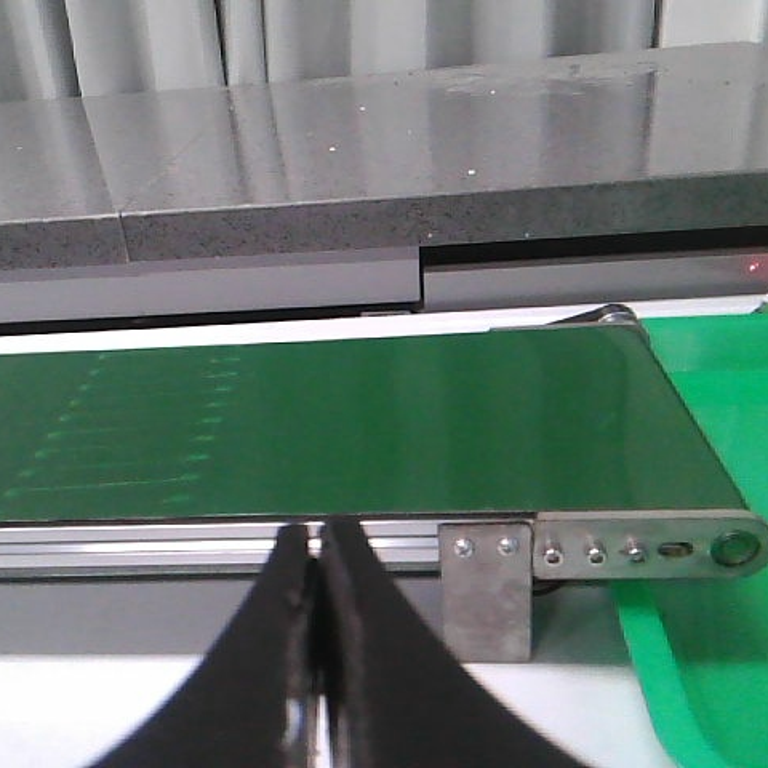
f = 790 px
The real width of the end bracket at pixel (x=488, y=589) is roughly 3.3 centimeters.
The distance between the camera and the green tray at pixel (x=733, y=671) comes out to 30.0 centimeters.
